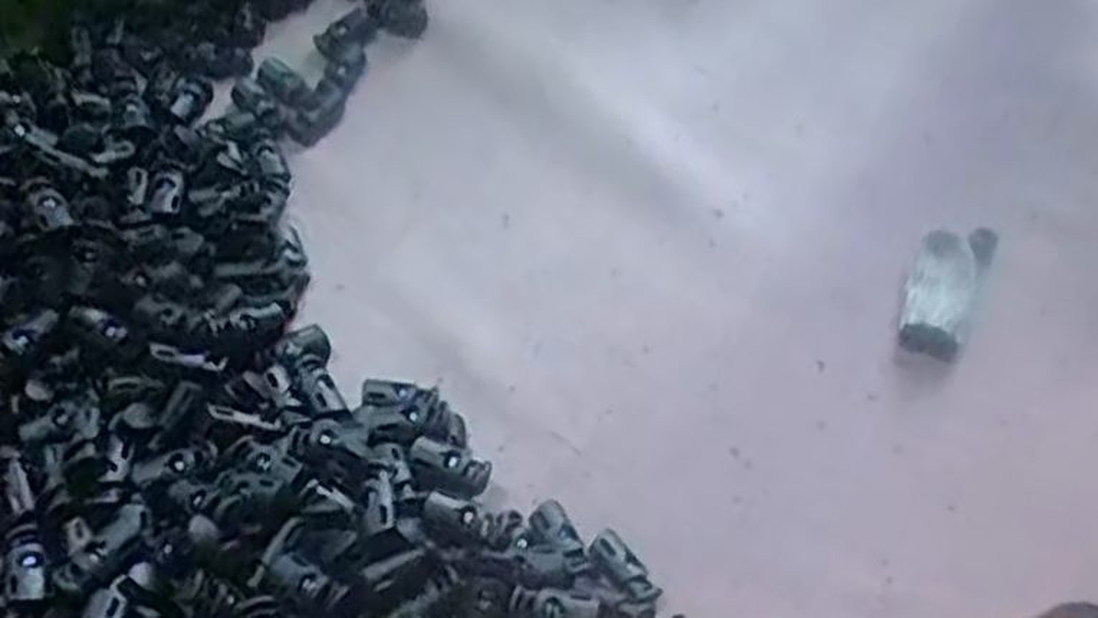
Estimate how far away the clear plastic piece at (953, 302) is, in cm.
41.2
